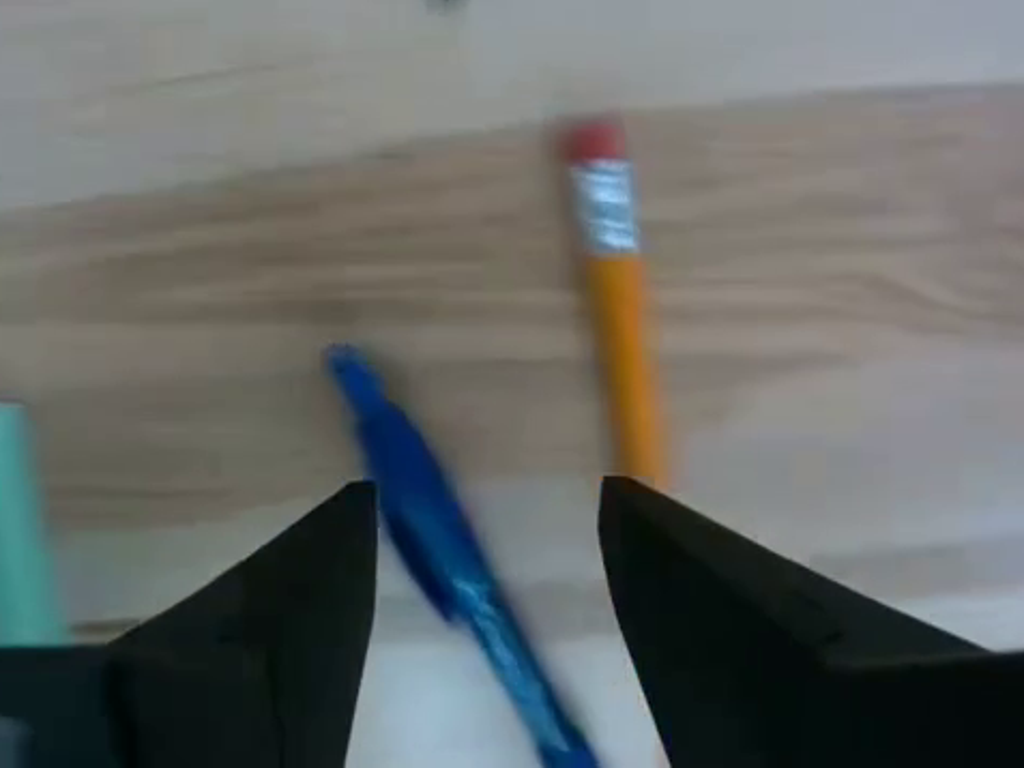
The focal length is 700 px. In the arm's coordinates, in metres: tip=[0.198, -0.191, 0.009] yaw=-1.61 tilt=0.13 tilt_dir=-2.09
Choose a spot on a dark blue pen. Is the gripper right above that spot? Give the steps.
Dark blue pen: at (421, 511)
Spot straight below the gripper: (464, 449)
Gap right in the picture: about -0.009 m
Gap up in the picture: about -0.009 m
Picture right, in the arm's axes = (cos(yaw), sin(yaw)) = (cos(-1.61), sin(-1.61)) = (-0.039, -0.999)
Picture up, in the arm's axes = (-sin(yaw), cos(yaw)) = (0.999, -0.039)
Move = gap right * picture right + gap up * picture up = -0.009 * (-0.039, -0.999) + (-0.009) * (0.999, -0.039) = (-0.009, 0.009) m
Goal = tip + move = (0.198, -0.191) + (-0.009, 0.009) = (0.189, -0.182) m
Distance to move = sqrt((-0.009)^2 + 0.009^2) = 0.013 m
Lined up (within 0.02 m)? 0.013 < 0.02, so yes
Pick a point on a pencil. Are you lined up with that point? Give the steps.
Pencil: at (597, 155)
Spot straight below the gripper: (464, 449)
Gap right in the picture: about 0.020 m
Gap up in the picture: about 0.052 m
Picture right, in the arm's axes = (cos(yaw), sin(yaw)) = (cos(-1.61), sin(-1.61)) = (-0.039, -0.999)
Picture up, in the arm's axes = (-sin(yaw), cos(yaw)) = (0.999, -0.039)
Move = gap right * picture right + gap up * picture up = 0.020 * (-0.039, -0.999) + 0.052 * (0.999, -0.039) = (0.051, -0.022) m
Goal = tip + move = (0.198, -0.191) + (0.051, -0.022) = (0.249, -0.213) m
Distance to move = sqrt(0.051^2 + (-0.022)^2) = 0.056 m
Lined up (within 0.02 m)? 0.056 >= 0.02, so no
